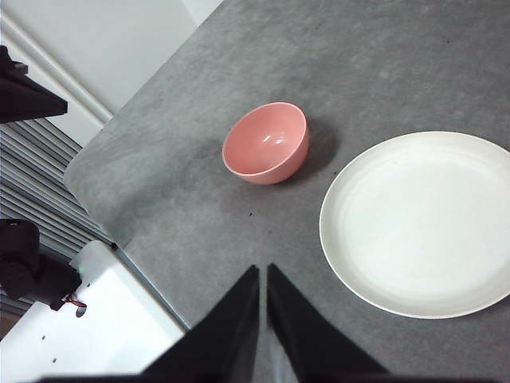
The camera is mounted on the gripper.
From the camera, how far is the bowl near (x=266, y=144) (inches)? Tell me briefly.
Somewhere near 20.5 inches.
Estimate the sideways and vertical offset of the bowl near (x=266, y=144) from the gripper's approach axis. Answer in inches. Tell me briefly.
You'd move 0.3 inches right and 2.1 inches down.
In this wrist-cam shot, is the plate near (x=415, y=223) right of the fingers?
Yep.
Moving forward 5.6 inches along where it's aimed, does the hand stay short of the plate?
Yep.
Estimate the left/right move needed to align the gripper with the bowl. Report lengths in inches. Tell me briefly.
0.3 inches right or so.
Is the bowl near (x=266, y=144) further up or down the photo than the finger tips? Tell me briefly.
In the photo, the bowl near (x=266, y=144) appears further up.
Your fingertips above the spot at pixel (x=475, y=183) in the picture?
Nope.
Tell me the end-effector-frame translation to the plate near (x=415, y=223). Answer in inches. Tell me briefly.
Shift 6.1 inches right, 3.6 inches down and 8.8 inches forward.
